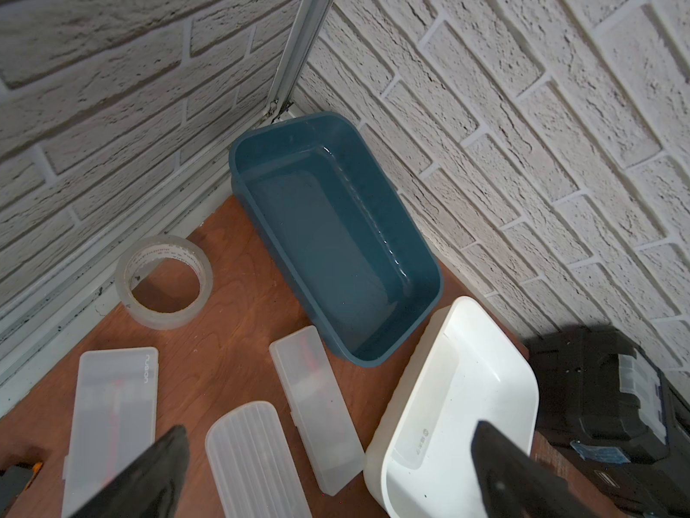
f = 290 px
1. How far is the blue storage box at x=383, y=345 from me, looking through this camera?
42.7 centimetres
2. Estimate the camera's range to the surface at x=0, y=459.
24.8 centimetres
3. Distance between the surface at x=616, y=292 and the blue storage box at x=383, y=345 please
47.0 centimetres
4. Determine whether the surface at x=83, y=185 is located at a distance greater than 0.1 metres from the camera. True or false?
true
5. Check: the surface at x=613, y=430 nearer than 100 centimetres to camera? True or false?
true
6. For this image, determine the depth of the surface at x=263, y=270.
42.8 centimetres
